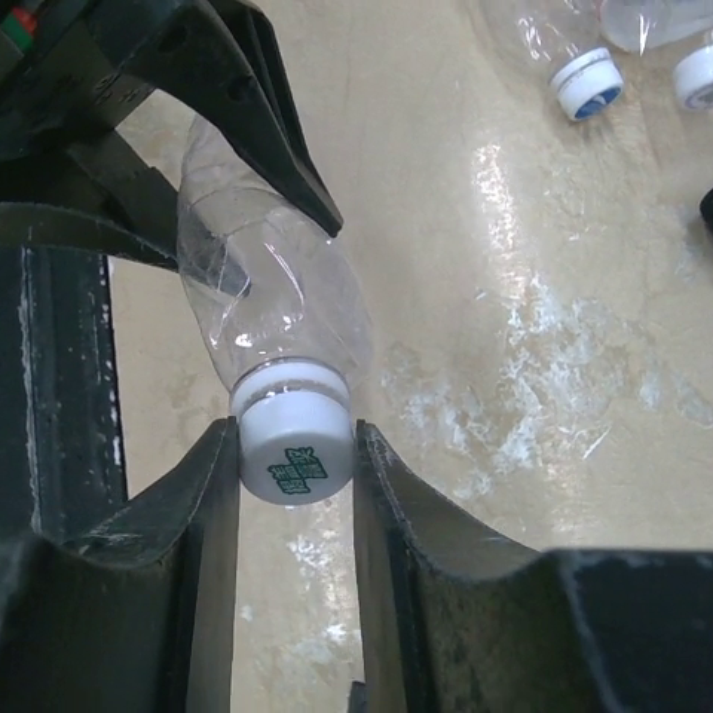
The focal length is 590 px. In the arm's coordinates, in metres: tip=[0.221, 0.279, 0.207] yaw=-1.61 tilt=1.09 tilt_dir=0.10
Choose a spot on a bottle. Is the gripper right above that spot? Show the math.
Bottle: pixel (274, 296)
Where the gripper would land: (298, 435)
Error right in the image: about -0.007 m
Error up in the image: about 0.038 m
Image right, in the arm's axes = (cos(yaw), sin(yaw)) = (cos(-1.61), sin(-1.61)) = (-0.039, -0.999)
Image up, in the arm's axes = (-sin(yaw), cos(yaw)) = (0.999, -0.039)
Move = error right * image right + error up * image up = -0.007 * (-0.039, -0.999) + 0.038 * (0.999, -0.039) = (0.038, 0.006) m
Goal = tip + move = (0.221, 0.279) + (0.038, 0.006) = (0.259, 0.285) m
Length of the move = sqrt(0.038^2 + 0.006^2) = 0.038 m
Lined up (within 0.02 m)? 0.038 >= 0.02, so no
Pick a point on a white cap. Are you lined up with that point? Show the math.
White cap: pixel (587, 85)
Where the gripper would land: (298, 435)
Error right in the image: about 0.114 m
Error up in the image: about 0.191 m
Image right, in the arm's axes = (cos(yaw), sin(yaw)) = (cos(-1.61), sin(-1.61)) = (-0.039, -0.999)
Image up, in the arm's axes = (-sin(yaw), cos(yaw)) = (0.999, -0.039)
Move = error right * image right + error up * image up = 0.114 * (-0.039, -0.999) + 0.191 * (0.999, -0.039) = (0.186, -0.121) m
Goal = tip + move = (0.221, 0.279) + (0.186, -0.121) = (0.407, 0.158) m
Length of the move = sqrt(0.186^2 + (-0.121)^2) = 0.222 m
Lined up (within 0.02 m)? 0.222 >= 0.02, so no
